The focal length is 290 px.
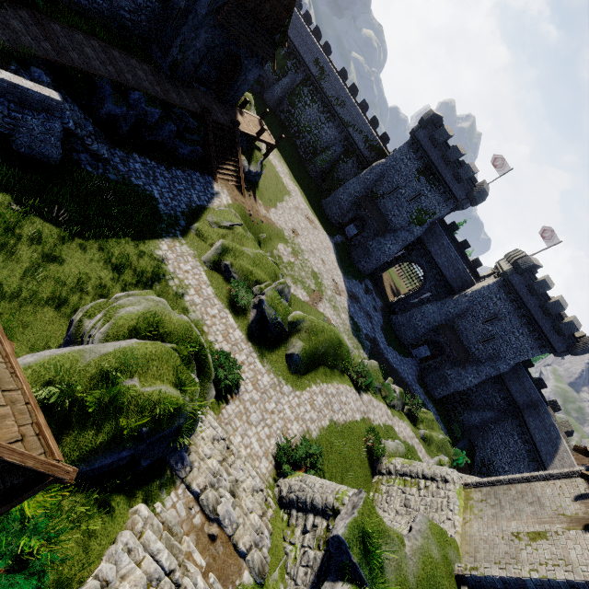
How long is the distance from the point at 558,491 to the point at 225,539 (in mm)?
13694

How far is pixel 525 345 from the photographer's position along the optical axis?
34.2m

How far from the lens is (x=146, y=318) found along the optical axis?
9305 millimetres

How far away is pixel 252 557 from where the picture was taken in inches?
345

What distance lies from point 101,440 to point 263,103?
4989cm

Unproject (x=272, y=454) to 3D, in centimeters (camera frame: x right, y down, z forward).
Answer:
(-96, 710, 1309)

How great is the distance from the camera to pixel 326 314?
28078mm

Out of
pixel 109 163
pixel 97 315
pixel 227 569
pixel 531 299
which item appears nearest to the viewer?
pixel 227 569

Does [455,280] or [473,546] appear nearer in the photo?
[473,546]

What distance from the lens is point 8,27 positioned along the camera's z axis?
40.1 feet

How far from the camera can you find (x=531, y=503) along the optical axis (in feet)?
41.1

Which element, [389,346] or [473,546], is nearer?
[473,546]

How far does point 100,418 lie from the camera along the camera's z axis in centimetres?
665

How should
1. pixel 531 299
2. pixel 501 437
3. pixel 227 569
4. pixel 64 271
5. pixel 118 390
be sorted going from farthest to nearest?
pixel 501 437 → pixel 531 299 → pixel 64 271 → pixel 227 569 → pixel 118 390

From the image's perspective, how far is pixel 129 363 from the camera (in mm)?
7605

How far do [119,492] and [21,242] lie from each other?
31.2 feet

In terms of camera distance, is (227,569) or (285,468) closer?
(227,569)

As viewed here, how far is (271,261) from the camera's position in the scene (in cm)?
2095

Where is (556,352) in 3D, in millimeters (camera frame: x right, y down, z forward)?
(28895, 6348, 32500)

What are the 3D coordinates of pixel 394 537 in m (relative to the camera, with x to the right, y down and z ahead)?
(3.34, 8.12, 9.86)

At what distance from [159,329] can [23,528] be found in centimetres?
635

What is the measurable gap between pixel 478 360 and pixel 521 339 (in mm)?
5290

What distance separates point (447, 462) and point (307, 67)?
1989 inches
